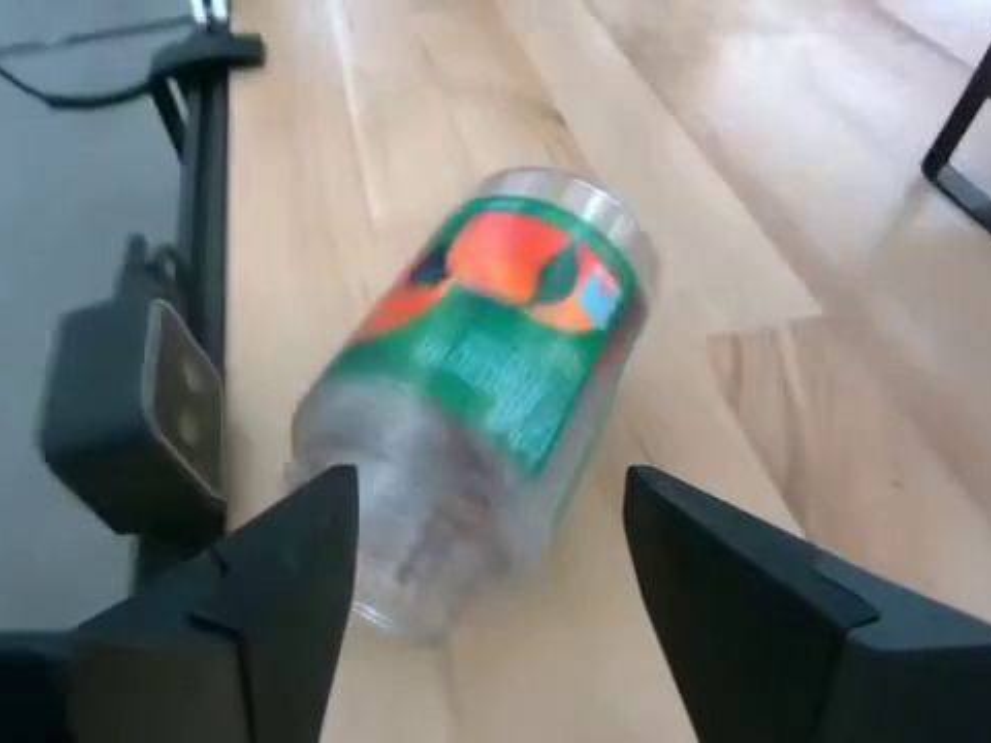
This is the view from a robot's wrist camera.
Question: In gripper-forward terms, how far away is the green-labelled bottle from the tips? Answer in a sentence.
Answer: Only counting the approach direction, the green-labelled bottle is forward of the fingertip plane by 3.2 cm.

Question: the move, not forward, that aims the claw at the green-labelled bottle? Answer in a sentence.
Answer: Lining the jaws up with the green-labelled bottle requires a translation of 0.0 cm to the left and 0.5 cm up.

